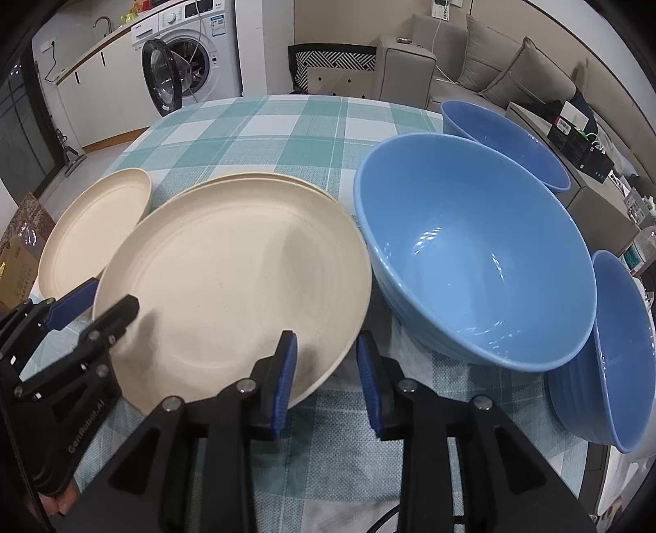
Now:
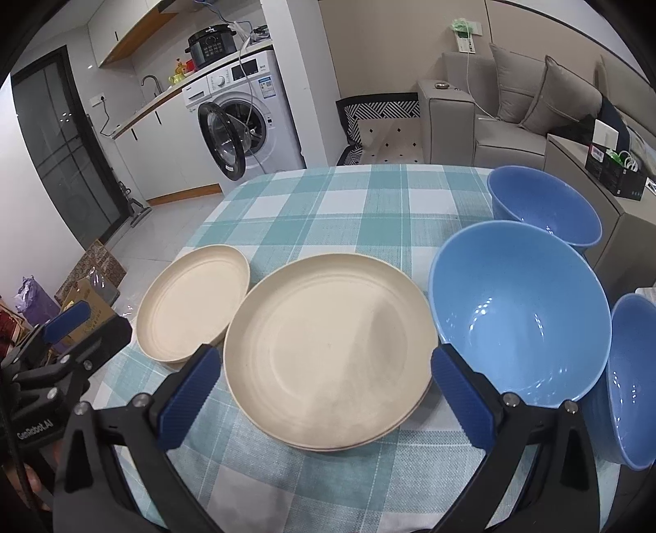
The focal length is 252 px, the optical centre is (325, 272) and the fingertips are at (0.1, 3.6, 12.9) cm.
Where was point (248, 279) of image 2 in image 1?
[146, 203]
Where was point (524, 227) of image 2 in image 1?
[478, 147]
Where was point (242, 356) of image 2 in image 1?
[120, 296]
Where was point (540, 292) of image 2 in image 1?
[499, 227]
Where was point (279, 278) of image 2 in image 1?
[183, 201]
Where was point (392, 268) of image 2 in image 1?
[314, 188]
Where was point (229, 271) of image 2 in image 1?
[136, 197]
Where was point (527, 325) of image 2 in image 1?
[484, 263]
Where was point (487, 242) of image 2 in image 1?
[429, 156]
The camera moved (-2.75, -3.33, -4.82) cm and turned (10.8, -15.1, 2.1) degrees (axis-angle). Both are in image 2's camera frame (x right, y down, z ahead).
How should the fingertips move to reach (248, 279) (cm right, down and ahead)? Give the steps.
Match in image 1: (146, 203)
Lens distortion: too large to triangulate
Estimated depth ≈ 29.6 cm
Right of the camera ≈ -9.4 cm
Down from the camera ≈ 0.8 cm
Offset = (right, down, depth) - fingertips = (-9.4, 0.8, 29.6) - (0.1, 3.6, 12.9) = (-9.5, -2.8, 16.7) cm
Is that point where the fingertips would close? no
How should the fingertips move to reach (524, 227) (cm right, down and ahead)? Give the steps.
Match in image 1: (478, 147)
Lens distortion: too large to triangulate
Estimated depth ≈ 17.8 cm
Right of the camera ≈ 18.6 cm
Down from the camera ≈ -4.2 cm
Offset = (right, down, depth) - fingertips = (18.6, -4.2, 17.8) - (0.1, 3.6, 12.9) = (18.5, -7.8, 4.9) cm
Is that point where the fingertips would close? no
